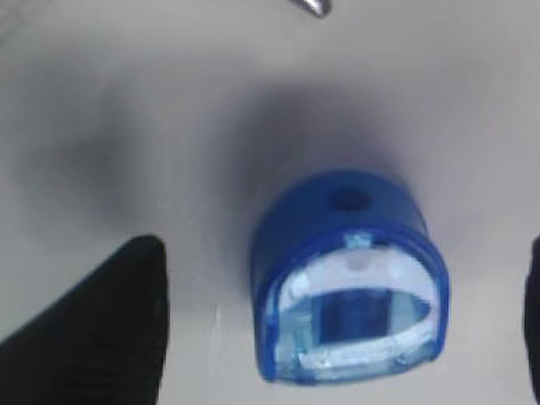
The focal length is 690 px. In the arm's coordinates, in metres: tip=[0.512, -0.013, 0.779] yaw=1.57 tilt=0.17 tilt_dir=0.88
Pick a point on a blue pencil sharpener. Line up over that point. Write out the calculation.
Blue pencil sharpener: pixel (349, 273)
Spot straight below the gripper: (349, 285)
Gap right in the picture ~ 0.000 m
Gap up in the picture ~ 0.004 m
Picture right, in the arm's axes = (cos(yaw), sin(yaw)) = (cos(1.57), sin(1.57)) = (0.001, 1.000)
Picture up, in the arm's axes = (-sin(yaw), cos(yaw)) = (-1.000, 0.001)
Move = gap right * picture right + gap up * picture up = 0.000 * (0.001, 1.000) + 0.004 * (-1.000, 0.001) = (-0.004, 0.000) m
Goal = tip + move = (0.512, -0.013) + (-0.004, 0.000) = (0.508, -0.013) m
Distance to move = sqrt((-0.004)**2 + 0.000**2) = 0.004 m
Lined up before the move (within 0.02 m)? 0.004 < 0.02, so yes
